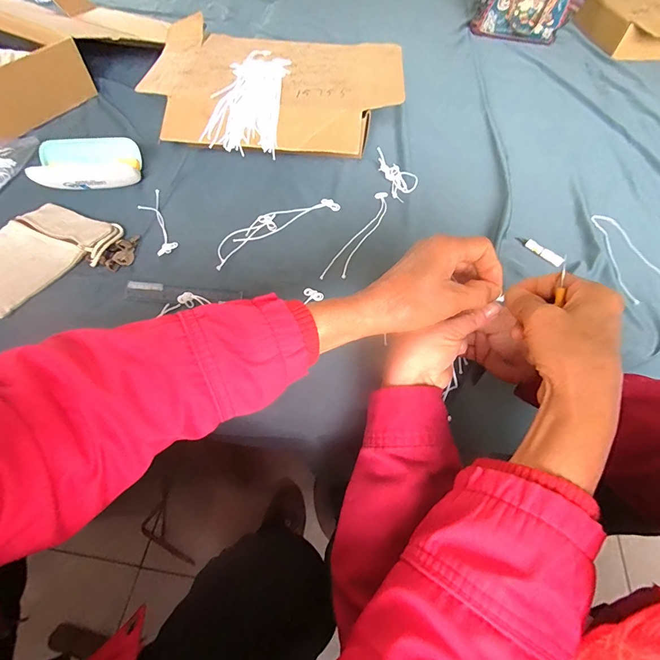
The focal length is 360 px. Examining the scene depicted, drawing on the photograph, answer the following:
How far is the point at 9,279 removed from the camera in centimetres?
48.3

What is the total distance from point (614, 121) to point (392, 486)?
980mm

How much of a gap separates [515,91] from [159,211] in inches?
33.66

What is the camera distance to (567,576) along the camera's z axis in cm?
18.9

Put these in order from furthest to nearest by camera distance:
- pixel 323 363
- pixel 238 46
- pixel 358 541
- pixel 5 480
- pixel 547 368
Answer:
1. pixel 238 46
2. pixel 323 363
3. pixel 358 541
4. pixel 547 368
5. pixel 5 480

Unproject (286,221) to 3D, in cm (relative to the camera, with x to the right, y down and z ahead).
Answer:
(-6.8, -16.9, 55.7)

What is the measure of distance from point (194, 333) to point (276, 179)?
0.433 metres

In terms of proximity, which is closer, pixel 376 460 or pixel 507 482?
pixel 507 482

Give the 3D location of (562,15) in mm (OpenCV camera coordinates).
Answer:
(629, -851, 963)

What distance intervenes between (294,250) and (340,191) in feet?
0.527

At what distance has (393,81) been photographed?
2.033 feet

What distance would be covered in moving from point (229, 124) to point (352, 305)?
447mm

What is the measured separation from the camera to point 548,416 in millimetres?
239

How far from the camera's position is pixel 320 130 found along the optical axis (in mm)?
572

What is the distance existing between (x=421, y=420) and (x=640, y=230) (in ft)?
2.000

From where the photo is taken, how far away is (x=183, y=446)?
85.0cm

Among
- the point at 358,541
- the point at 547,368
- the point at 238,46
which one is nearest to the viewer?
the point at 547,368

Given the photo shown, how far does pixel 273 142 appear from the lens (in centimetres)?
56.5

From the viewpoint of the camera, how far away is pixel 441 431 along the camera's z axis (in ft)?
1.003

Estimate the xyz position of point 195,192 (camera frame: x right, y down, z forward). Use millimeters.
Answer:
(-222, -226, 586)

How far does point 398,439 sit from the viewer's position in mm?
294

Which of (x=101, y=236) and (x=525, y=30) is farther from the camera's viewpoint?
(x=525, y=30)

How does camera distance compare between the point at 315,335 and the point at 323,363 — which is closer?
the point at 315,335
